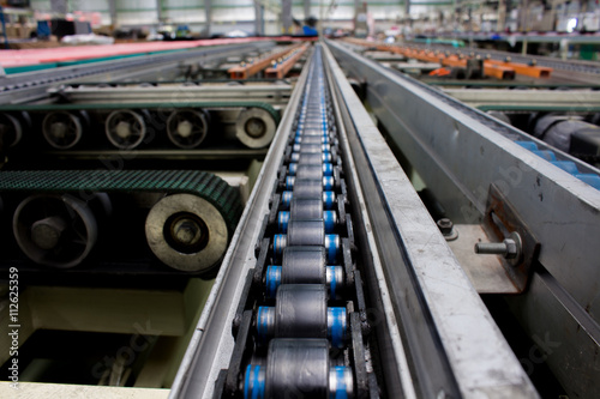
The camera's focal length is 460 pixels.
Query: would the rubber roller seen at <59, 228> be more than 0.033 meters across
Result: Yes.
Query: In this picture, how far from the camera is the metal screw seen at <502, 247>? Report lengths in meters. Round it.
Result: 0.32 meters.
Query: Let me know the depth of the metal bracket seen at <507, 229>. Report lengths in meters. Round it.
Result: 0.34 meters.
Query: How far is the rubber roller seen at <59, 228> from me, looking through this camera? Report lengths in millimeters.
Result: 476 millimeters.
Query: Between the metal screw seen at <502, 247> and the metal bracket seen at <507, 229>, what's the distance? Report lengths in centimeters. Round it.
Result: 3 centimeters.
